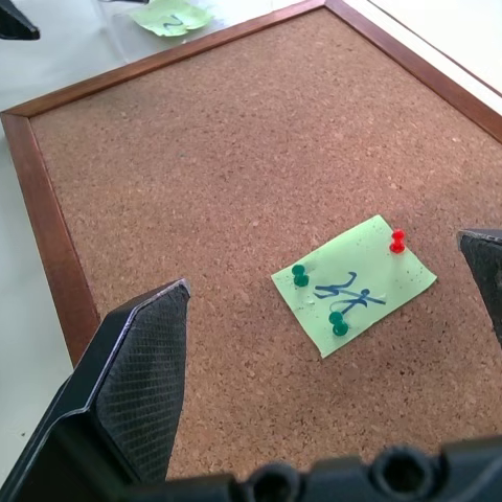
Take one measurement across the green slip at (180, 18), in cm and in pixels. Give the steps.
Physical span ≈ 7.3 cm
Edge pixels: (132, 18), (210, 18)
Span in the image = 210 − 132 = 78 px
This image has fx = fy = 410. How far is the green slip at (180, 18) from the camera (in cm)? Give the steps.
Distance from the camera = focal length × physical span ÷ span in the image = 410 × 7.3 ÷ 78 = 38.4 cm
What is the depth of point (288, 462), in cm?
17.5
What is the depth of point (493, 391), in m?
0.19
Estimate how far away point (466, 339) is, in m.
0.20
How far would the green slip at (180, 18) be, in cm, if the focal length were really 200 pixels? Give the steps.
Distance from the camera = focal length × physical span ÷ span in the image = 200 × 7.3 ÷ 78 = 18.7 cm
